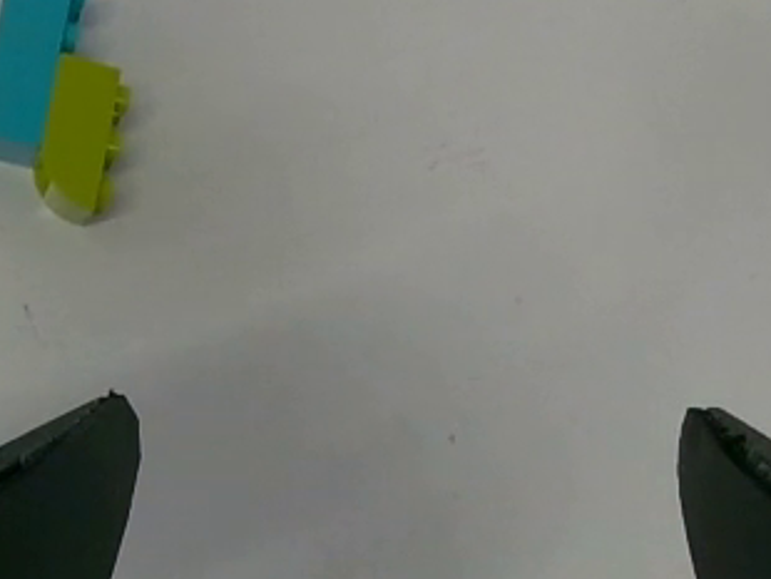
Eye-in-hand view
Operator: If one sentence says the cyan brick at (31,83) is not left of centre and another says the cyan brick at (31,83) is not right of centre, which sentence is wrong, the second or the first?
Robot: the first
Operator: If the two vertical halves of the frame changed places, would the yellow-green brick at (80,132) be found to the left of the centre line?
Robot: no
